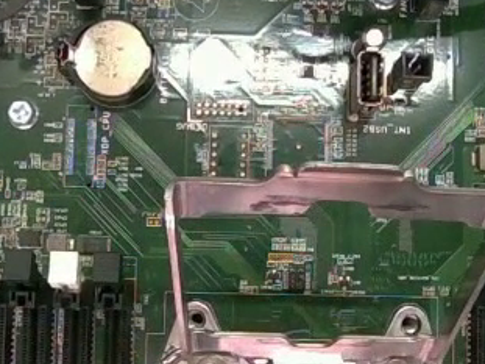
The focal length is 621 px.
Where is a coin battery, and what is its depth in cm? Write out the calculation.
Location: (114, 64)
Endpoints: (84, 27), (136, 100)
Apparent size = √((136 − 84)² + (100 − 27)²) = 90 px
Real size ≈ 2.3 cm
Distance from the camera = focal length × real size ÷ apparent size = 621 × 2.3 ÷ 90 = 15.9 cm
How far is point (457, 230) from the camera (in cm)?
16.5
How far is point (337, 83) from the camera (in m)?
0.166
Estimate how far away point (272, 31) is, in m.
0.166
